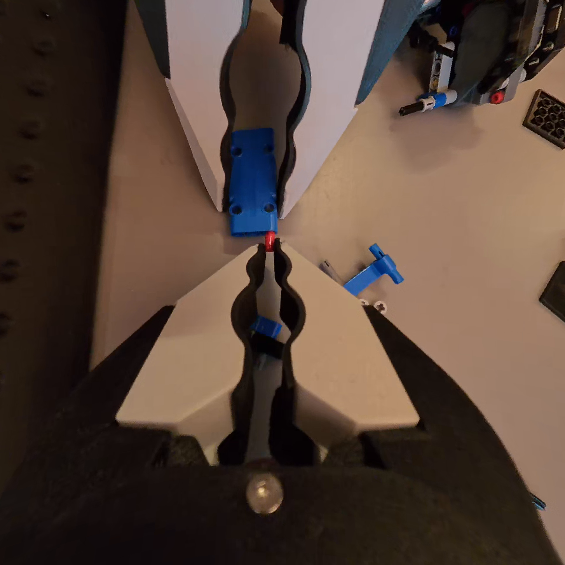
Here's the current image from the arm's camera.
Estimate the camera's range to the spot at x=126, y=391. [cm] approx. 6.8 cm
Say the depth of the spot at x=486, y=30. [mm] approx. 164 mm
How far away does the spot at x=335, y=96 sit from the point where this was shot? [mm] approx. 117 mm
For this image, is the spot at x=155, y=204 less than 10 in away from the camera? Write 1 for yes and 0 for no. 1
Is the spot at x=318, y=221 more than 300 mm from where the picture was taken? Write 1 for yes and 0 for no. 0
